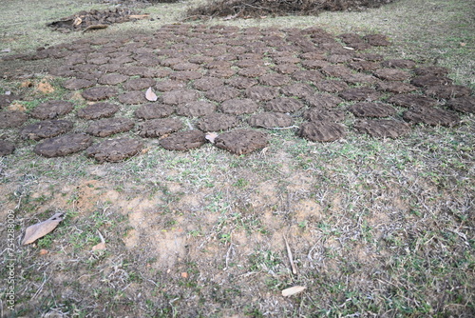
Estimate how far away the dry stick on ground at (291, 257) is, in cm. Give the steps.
Endpoints: (284, 235), (295, 275)
Actual span ~ 20.7 cm
Span in pixels = sqrt((295 - 284)**2 + (275 - 235)**2) = 41 px
Focal length ~ 310 px
Depth = focal length * actual span / span in pixels = 310 * 20.7 / 41 = 156.5 cm
